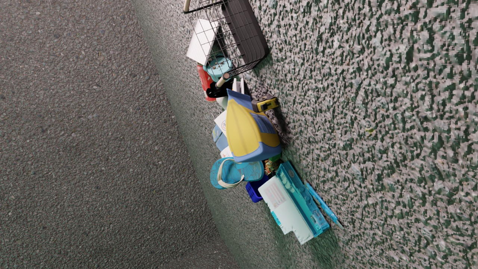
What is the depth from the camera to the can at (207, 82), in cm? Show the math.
Opposite edges: (200, 63), (211, 101)
Actual size across the line of sight ~ 15.8 cm
Size in pixels = sqrt((211 - 200)**2 + (101 - 63)**2) = 40 px
Focal length ~ 340 px
Distance from the camera = focal length * actual size / size in pixels = 340 * 15.8 / 40 = 134.3 cm
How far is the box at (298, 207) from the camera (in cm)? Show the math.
Opposite edges: (280, 164), (321, 233)
Actual size across the line of sight ~ 24.5 cm
Size in pixels = sqrt((321 - 280)**2 + (233 - 164)**2) = 80 px
Distance from the camera = focal length * actual size / size in pixels = 340 * 24.5 / 80 = 104.1 cm
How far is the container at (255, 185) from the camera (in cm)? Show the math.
Opposite edges: (246, 189), (268, 179)
Actual size across the line of sight ~ 9.6 cm
Size in pixels = sqrt((268 - 246)**2 + (189 - 179)**2) = 24 px
Distance from the camera = focal length * actual size / size in pixels = 340 * 9.6 / 24 = 136.0 cm
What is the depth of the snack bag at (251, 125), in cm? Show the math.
Opposite edges: (246, 94), (246, 162)
Actual size across the line of sight ~ 19.6 cm
Size in pixels = 162 - 94 = 68 px
Distance from the camera = focal length * actual size / size in pixels = 340 * 19.6 / 68 = 98.0 cm
